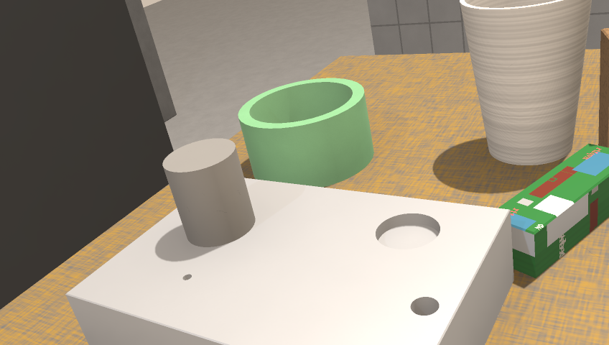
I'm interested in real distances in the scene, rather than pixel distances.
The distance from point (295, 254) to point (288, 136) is 0.137 metres.
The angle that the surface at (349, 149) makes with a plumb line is 0°.
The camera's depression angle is 26°.
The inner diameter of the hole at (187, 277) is 0.004 metres.
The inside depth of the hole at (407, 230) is 0.006 metres.
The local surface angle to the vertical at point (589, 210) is 0°.
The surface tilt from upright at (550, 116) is 6°.
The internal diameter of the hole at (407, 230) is 0.030 metres.
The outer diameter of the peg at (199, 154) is 0.036 metres.
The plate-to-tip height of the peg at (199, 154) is 0.042 metres.
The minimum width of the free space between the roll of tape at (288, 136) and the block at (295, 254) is 0.051 metres.
